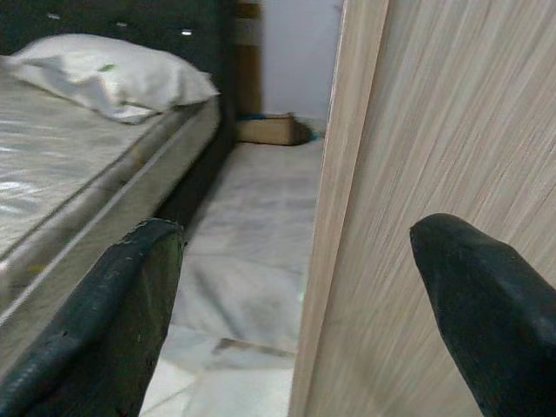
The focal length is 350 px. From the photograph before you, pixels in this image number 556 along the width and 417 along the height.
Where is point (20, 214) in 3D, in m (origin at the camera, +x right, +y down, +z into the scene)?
(-0.493, 0.016, 0.671)

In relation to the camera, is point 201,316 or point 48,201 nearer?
point 48,201

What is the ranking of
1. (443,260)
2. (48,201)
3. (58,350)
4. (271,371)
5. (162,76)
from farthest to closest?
1. (162,76)
2. (271,371)
3. (48,201)
4. (443,260)
5. (58,350)

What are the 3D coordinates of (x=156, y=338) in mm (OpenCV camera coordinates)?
(-28, 30, 80)

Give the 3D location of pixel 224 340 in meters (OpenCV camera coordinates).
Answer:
(-0.140, 0.345, 0.905)

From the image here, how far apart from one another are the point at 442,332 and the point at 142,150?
93.3 centimetres

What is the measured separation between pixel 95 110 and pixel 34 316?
676 mm

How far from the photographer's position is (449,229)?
0.086m

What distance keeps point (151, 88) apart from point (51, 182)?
410 mm

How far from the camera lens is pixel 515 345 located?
62 mm

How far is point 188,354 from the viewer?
875 millimetres

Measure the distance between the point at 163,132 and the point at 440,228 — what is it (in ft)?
3.353

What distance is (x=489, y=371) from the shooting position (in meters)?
0.069

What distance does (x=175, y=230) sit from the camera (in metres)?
0.091

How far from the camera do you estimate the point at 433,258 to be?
90 millimetres

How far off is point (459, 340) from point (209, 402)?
85.2cm

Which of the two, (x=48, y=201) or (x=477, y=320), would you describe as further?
(x=48, y=201)

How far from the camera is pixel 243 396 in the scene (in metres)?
0.807

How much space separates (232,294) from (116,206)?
0.404m

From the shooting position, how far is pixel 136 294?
68 mm

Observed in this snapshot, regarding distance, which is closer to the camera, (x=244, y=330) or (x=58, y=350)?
(x=58, y=350)

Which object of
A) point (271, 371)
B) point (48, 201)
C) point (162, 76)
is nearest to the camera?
point (48, 201)

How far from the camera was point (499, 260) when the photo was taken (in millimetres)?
70
